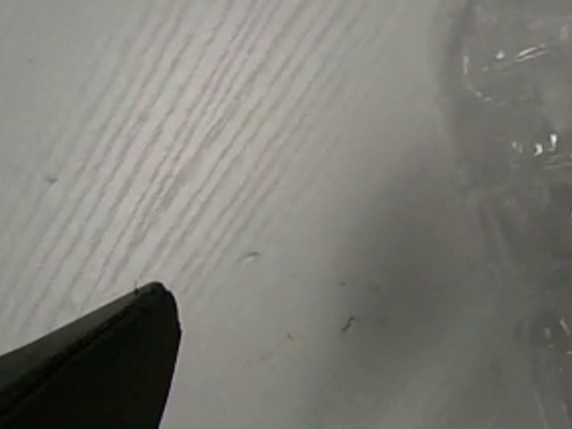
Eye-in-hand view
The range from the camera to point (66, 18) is 9.7 in.
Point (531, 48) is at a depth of 8.9 in.
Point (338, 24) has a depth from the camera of 9.2 in.
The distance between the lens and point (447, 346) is 9.5 in.
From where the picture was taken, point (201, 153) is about 9.7 in away.
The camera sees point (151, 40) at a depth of 9.6 in.
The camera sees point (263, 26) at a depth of 9.4 in.
